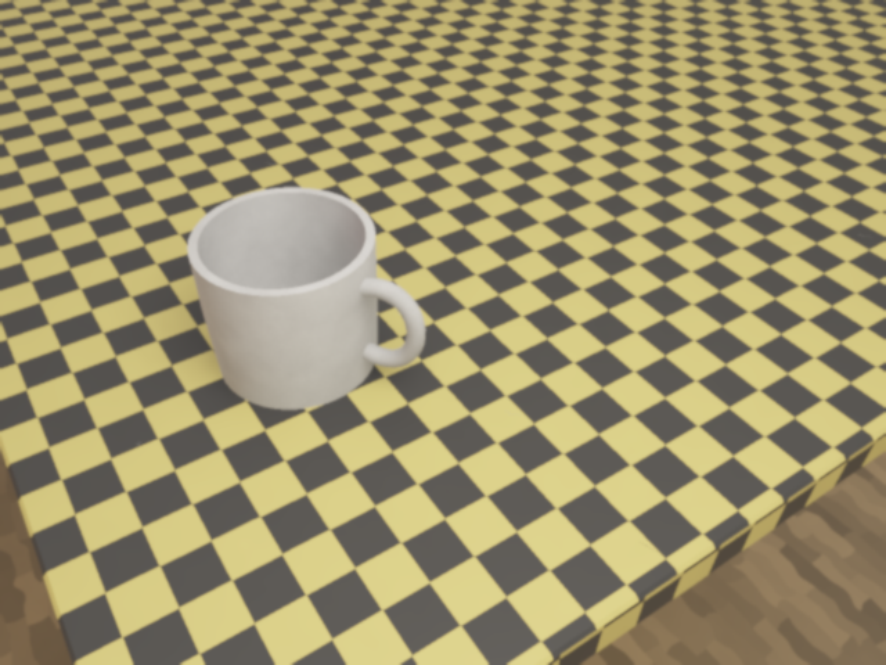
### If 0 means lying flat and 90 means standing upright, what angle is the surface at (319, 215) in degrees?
90 deg

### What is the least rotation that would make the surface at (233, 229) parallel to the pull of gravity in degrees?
0 deg

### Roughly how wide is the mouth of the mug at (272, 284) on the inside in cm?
8.6 cm

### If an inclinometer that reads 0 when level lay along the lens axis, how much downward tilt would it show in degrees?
42 deg

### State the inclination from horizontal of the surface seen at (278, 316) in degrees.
90 deg

